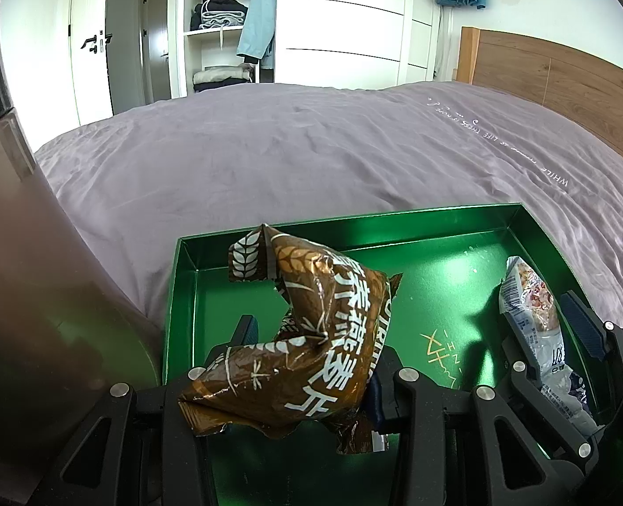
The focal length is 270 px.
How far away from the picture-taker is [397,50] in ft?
3.64

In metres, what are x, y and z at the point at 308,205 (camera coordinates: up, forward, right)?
(0.042, 0.236, -0.002)

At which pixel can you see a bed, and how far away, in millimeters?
(322, 154), 313 millimeters

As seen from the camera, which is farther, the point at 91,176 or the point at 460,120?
the point at 460,120

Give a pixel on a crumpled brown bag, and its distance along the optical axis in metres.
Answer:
[300,344], 0.060 metres

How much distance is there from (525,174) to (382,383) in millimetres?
497

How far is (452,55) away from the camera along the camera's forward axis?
1.07 m

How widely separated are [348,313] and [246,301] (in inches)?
4.57

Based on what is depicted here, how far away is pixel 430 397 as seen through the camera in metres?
0.07

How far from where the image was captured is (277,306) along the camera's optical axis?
0.545 feet

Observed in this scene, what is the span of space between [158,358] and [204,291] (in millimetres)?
66

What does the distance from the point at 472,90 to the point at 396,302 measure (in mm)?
968

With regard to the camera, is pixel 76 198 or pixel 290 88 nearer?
pixel 76 198

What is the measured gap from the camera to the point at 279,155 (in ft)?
1.01

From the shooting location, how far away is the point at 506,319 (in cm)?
13.8

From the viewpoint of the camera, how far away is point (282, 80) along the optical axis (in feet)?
3.72

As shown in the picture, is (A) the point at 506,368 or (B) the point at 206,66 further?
(B) the point at 206,66

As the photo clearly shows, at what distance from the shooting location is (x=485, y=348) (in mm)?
146

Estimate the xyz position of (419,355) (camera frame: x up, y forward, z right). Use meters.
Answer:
(-0.061, 0.146, 0.066)
